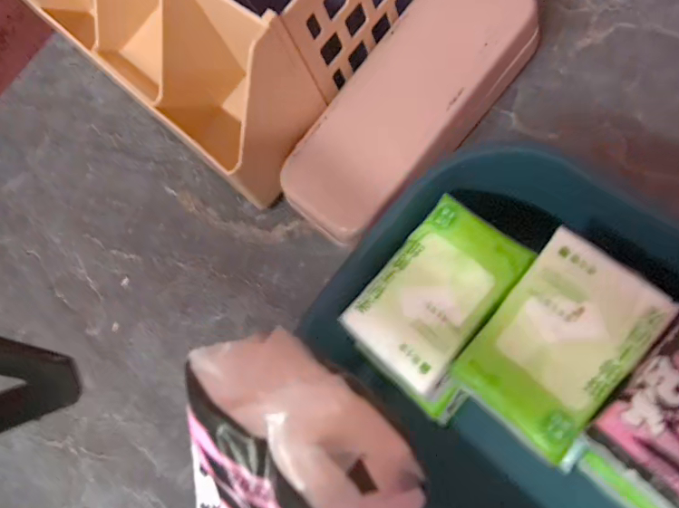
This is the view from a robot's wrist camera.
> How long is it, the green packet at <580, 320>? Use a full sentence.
Along its longest axis, the green packet at <580, 320> measures 2.9 in.
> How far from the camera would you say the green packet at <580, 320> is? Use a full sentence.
Measured from the camera, the green packet at <580, 320> is 9.4 in away.
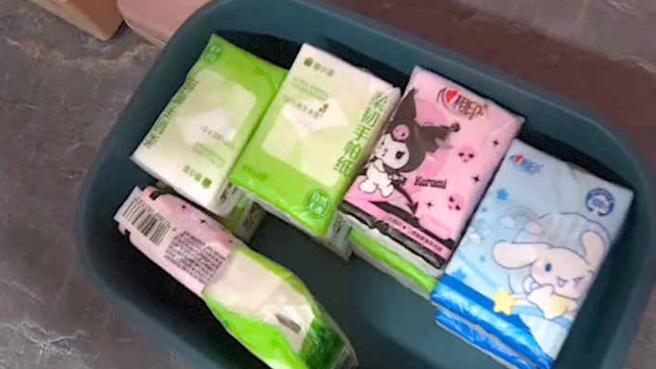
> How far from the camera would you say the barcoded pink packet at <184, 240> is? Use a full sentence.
Measured from the camera, the barcoded pink packet at <184, 240> is 11.5 in away.
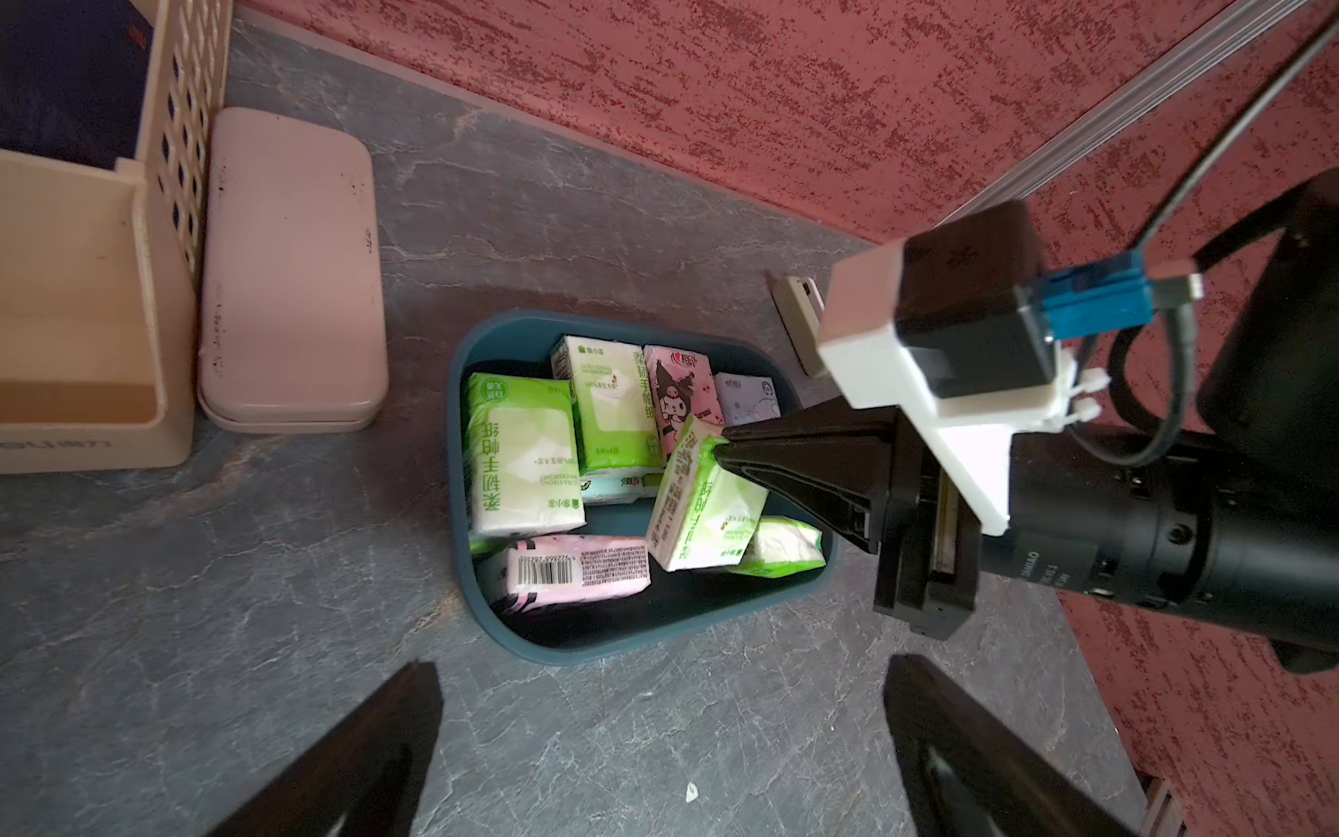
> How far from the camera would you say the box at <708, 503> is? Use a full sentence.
Measured from the camera, the box at <708, 503> is 9.1 in away.
